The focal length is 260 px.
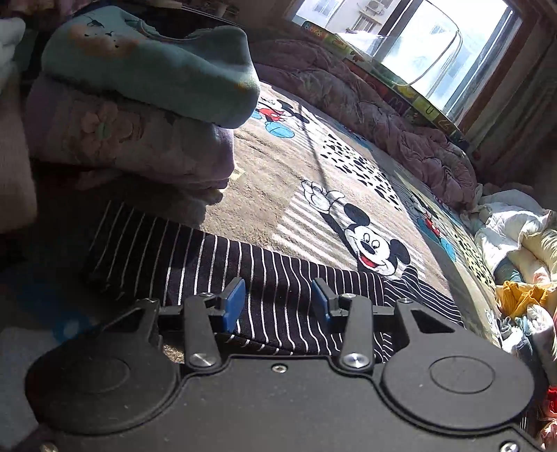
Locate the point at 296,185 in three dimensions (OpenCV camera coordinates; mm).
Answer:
(29, -67, 454)

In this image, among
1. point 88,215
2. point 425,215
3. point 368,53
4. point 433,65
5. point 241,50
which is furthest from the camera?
point 368,53

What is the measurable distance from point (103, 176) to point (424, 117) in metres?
1.795

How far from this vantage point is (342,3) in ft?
3.950

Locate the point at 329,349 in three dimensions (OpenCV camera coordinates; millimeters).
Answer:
(44, 112, 211)

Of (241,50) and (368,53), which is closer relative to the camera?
(241,50)

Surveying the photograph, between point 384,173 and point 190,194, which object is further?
point 384,173

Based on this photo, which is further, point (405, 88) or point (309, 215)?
point (405, 88)

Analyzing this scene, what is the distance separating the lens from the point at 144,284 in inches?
6.91

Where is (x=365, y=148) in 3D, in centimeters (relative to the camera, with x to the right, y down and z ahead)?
(35.4, -31.3, 101.6)

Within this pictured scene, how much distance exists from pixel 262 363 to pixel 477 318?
2.145 feet

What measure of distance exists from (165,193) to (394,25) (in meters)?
1.852

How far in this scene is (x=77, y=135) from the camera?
0.486 feet

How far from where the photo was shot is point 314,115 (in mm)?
1001

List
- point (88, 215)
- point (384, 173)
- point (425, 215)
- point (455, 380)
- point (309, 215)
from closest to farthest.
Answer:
point (455, 380)
point (88, 215)
point (309, 215)
point (425, 215)
point (384, 173)

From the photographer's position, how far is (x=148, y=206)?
241 mm

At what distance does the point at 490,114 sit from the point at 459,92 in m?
0.276

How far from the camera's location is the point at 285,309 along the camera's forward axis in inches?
9.15

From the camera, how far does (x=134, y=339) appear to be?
0.064 meters

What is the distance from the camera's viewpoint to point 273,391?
0.051 m

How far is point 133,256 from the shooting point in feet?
0.605

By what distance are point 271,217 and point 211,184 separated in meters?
0.089

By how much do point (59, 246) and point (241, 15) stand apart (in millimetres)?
1874
